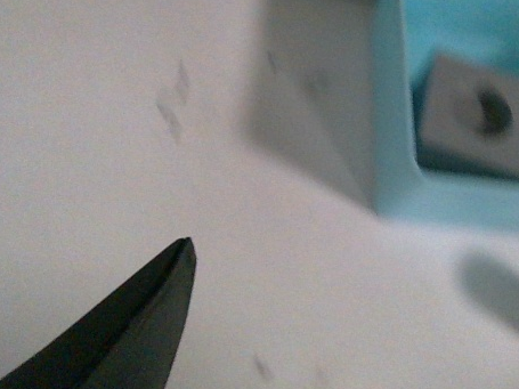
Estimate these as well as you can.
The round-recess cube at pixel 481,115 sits 0.37 m from the camera.
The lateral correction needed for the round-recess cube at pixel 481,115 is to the right.
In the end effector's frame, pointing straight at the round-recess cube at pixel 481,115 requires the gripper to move down.
